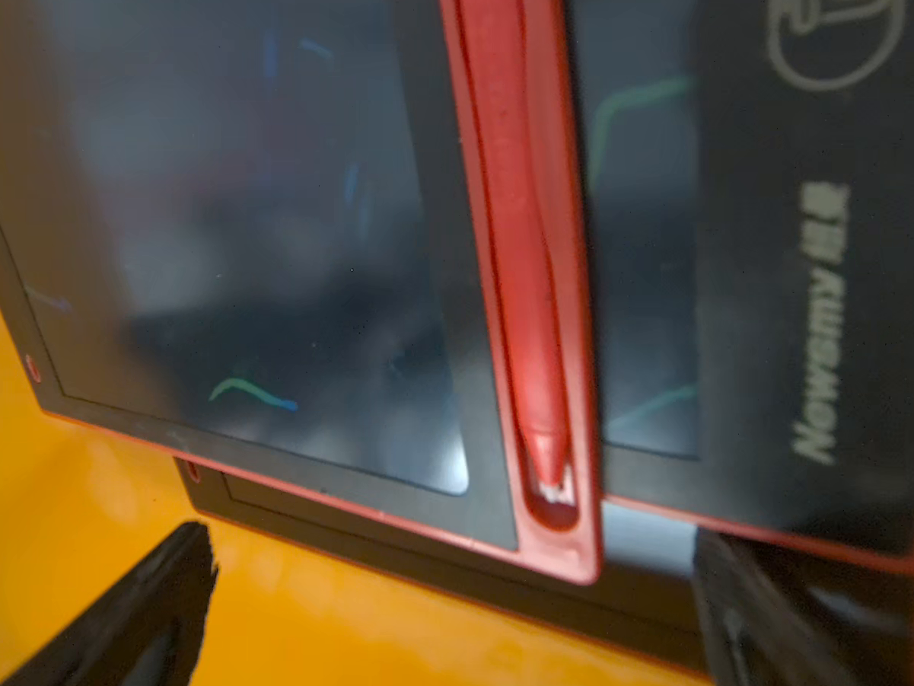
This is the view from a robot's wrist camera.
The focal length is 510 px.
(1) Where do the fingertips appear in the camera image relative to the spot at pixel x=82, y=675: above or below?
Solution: above
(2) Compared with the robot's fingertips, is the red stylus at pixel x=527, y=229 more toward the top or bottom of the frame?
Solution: top
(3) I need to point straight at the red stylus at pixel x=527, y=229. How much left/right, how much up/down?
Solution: right: 0.011 meters / up: 0.059 meters
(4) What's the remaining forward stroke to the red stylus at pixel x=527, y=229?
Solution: 0.007 meters
